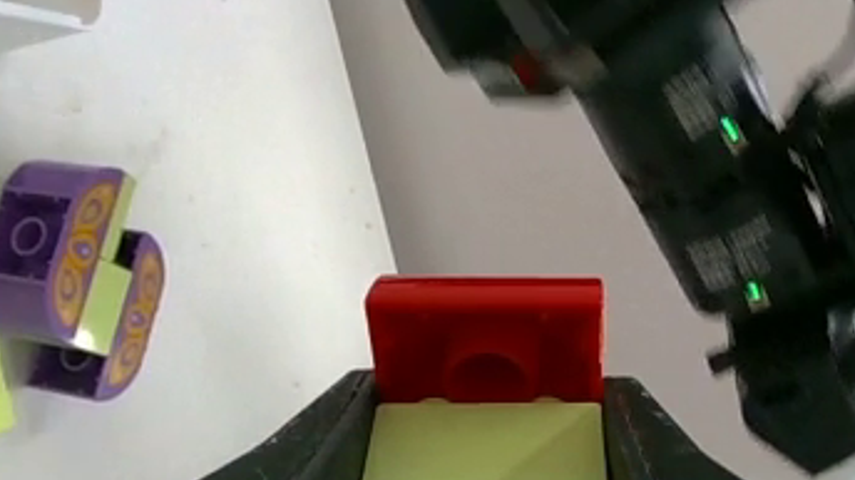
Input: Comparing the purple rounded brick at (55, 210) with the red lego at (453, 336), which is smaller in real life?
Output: The red lego
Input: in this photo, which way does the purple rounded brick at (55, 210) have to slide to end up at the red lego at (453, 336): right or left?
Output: Right
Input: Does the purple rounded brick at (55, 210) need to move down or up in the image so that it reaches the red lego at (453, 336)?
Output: Down
